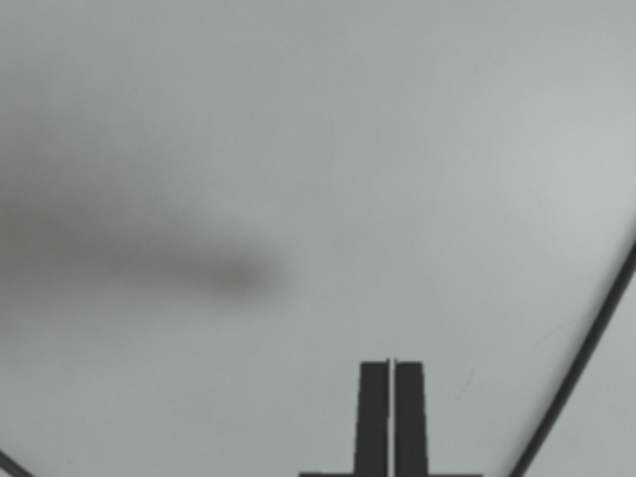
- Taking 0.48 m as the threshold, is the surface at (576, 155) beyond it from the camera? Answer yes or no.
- No
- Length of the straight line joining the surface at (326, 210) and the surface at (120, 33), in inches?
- I get 3.0 in.
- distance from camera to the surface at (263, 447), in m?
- Looks like 0.222 m.
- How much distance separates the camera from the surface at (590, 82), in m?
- It's roughly 0.185 m from the lens.
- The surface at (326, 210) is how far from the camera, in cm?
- 19.1 cm or so.
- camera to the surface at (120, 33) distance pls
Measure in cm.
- Maybe 16.3 cm.
